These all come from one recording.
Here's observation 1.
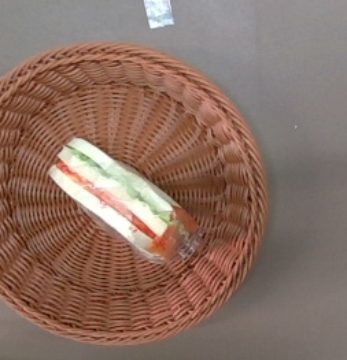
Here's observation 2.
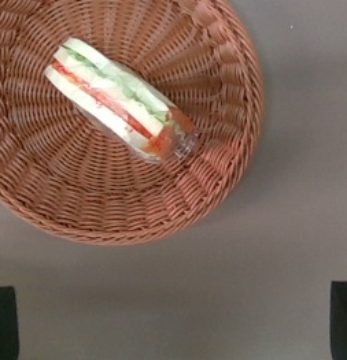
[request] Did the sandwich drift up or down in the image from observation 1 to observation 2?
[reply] up
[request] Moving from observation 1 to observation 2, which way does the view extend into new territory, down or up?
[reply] down
